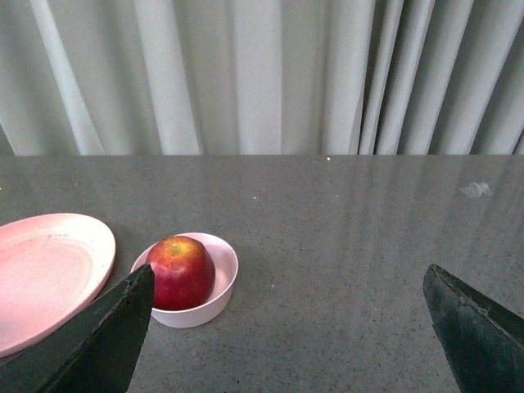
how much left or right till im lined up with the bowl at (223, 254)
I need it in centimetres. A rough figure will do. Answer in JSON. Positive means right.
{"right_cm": -6}
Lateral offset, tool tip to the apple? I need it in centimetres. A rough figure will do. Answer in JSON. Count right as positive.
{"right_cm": -9}
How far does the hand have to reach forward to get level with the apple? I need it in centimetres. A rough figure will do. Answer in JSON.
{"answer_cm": 18}
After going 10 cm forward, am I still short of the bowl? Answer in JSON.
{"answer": true}
